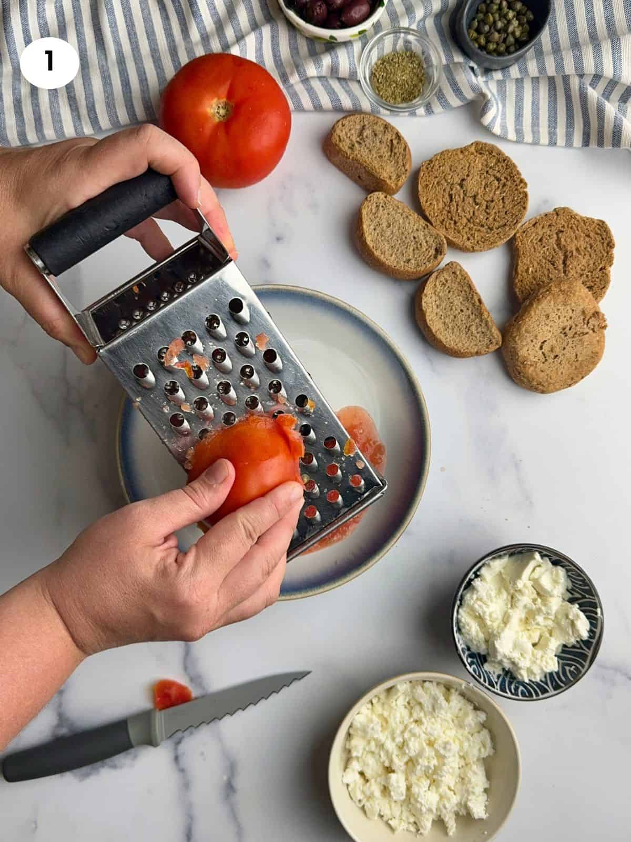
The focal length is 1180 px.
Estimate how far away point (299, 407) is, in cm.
71.3
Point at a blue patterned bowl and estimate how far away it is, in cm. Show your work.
Position in the image: (566, 655)
Opposite edges: (500, 694), (576, 564)
Apparent size = sqrt((576 - 500)^2 + (694 - 564)^2) = 151 px
Actual size: about 10.0 cm
Distance from the camera = focal length * actual size / apparent size = 1180 * 10.0 / 151 = 78.1 cm
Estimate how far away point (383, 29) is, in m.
0.854
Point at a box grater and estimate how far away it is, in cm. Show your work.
Position in the image: (203, 348)
Opposite edges: (71, 213), (357, 513)
Apparent size = sqrt((357 - 71)^2 + (513 - 213)^2) = 414 px
Actual size: about 24.2 cm
Distance from the camera = focal length * actual size / apparent size = 1180 * 24.2 / 414 = 69.0 cm
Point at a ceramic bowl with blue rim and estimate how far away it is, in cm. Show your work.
Position in the image: (344, 383)
Opposite edges: (177, 532), (412, 370)
Apparent size = sqrt((412 - 177)^2 + (532 - 370)^2) = 285 px
Actual size: about 19.4 cm
Distance from the camera = focal length * actual size / apparent size = 1180 * 19.4 / 285 = 80.3 cm
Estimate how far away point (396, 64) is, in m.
0.852
